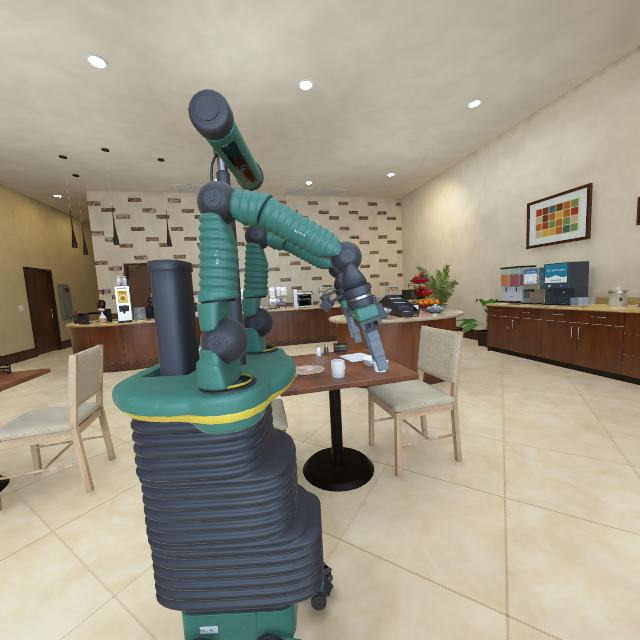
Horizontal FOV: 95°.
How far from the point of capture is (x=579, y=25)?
314.4cm

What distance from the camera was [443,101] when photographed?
4329 millimetres

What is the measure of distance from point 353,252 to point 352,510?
5.206 ft

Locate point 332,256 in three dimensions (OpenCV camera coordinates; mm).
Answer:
(28, -141, 648)

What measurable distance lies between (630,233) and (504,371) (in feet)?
7.505

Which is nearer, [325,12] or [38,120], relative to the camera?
[325,12]

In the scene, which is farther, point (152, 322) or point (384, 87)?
point (152, 322)

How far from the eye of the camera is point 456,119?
4821 millimetres

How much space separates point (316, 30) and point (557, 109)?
387.5cm

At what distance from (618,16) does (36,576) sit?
6.459 metres

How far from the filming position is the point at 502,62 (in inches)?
142.45

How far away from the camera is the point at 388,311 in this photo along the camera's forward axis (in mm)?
3521

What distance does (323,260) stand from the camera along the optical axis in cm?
103.4

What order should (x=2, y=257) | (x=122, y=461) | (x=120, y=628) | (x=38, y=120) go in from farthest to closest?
(x=2, y=257), (x=38, y=120), (x=122, y=461), (x=120, y=628)

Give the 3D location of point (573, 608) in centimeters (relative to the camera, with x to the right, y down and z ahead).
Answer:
(95.7, 108.9, 110.0)

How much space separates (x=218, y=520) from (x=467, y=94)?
5.633 m

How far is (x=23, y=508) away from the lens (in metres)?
1.799

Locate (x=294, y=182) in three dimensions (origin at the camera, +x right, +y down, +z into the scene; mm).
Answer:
(-632, -3407, 7222)

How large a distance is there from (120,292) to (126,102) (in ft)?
9.515

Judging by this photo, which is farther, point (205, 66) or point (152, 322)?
point (152, 322)

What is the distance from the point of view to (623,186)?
12.165 feet

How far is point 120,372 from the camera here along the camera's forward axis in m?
5.101

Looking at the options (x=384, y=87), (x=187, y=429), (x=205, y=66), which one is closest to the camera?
(x=187, y=429)
